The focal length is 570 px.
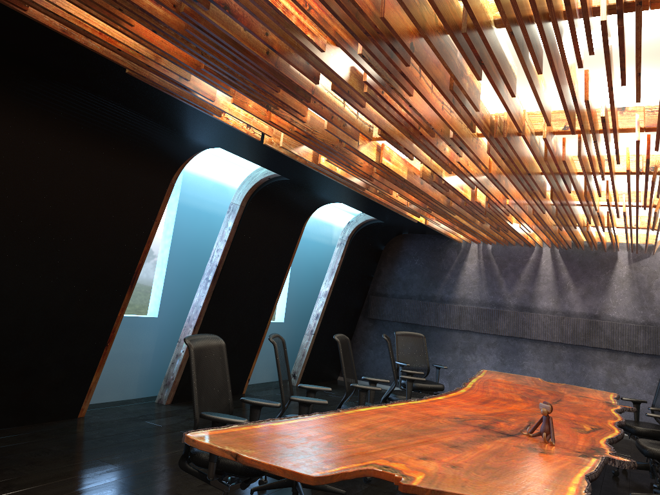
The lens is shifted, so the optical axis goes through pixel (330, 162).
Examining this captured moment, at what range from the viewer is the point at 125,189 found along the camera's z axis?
593cm

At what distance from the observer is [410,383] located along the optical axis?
6.46 metres

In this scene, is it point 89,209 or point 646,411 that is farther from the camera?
point 646,411

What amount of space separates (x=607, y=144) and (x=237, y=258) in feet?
16.8

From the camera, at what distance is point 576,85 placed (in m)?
3.48

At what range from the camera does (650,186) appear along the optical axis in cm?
777

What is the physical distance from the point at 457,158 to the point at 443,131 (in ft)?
2.50

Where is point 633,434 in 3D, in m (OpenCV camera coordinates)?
(3.38, 3.03, 6.31)

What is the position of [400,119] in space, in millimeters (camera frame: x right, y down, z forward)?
(534, -327, 4278)

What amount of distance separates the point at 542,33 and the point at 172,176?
4.71m

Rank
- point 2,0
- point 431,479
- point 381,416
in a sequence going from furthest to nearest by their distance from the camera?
point 381,416 → point 2,0 → point 431,479

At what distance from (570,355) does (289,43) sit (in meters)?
8.81

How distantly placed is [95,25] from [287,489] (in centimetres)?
390

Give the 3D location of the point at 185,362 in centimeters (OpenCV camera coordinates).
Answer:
(-190, 264, 746)

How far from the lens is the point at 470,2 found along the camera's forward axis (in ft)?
8.48

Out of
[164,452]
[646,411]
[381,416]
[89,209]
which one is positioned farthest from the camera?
[646,411]

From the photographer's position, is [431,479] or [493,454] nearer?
[431,479]

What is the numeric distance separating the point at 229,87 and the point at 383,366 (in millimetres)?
8653

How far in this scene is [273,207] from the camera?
8161 mm

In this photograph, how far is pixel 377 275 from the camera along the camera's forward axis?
1171 centimetres

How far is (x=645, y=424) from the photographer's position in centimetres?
656

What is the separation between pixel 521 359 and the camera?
1005 centimetres

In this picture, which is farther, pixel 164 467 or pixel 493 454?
pixel 164 467
